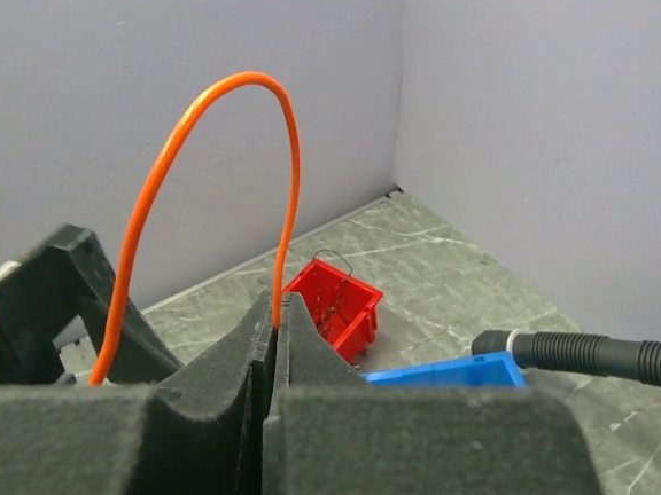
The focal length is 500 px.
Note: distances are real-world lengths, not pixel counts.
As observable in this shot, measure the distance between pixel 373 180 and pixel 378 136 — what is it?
0.307ft

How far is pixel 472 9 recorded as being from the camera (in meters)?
0.67

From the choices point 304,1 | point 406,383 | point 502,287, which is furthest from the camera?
point 502,287

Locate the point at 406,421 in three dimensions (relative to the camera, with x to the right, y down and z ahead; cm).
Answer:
(0.5, 1.1, 3.2)

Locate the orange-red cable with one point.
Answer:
[180,133]

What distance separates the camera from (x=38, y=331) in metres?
0.24

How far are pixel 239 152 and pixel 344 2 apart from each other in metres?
0.27

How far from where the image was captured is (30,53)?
517 mm

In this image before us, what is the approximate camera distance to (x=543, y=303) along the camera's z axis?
29.91 inches

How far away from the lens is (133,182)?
0.68m

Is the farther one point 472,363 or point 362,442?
point 472,363

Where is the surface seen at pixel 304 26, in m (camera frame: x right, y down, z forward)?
(-0.037, -0.310, 0.691)

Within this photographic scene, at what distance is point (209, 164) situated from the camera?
2.404 ft

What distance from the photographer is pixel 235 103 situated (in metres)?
0.70

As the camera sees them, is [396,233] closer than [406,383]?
No

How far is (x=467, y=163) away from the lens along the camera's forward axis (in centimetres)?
80.0

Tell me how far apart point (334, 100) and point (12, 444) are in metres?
0.81

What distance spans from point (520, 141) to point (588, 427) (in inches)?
14.78
